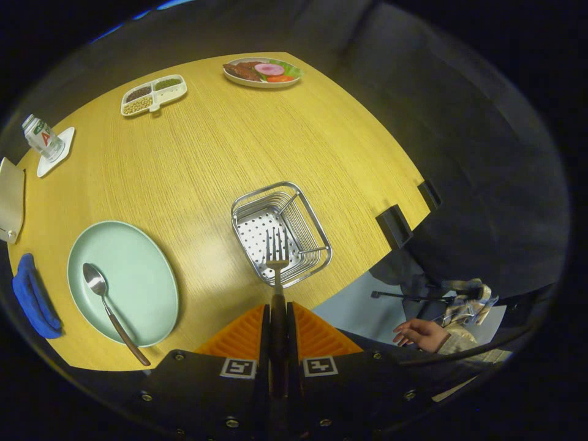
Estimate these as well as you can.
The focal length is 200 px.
In camera coordinates, the pale green plate at (139, 263) has a depth of 0.201 metres.
Seen from the camera, of point (350, 271) and point (425, 248) the further one is point (425, 248).
The scene depth at point (139, 204) is 0.231 metres.
Depth comparison of point (422, 128) and point (117, 214): the farther is point (422, 128).
The distance between the camera and point (355, 134) comes out to 0.396 metres.
Relative to the camera, point (277, 197) sits at a depth of 0.246 metres.
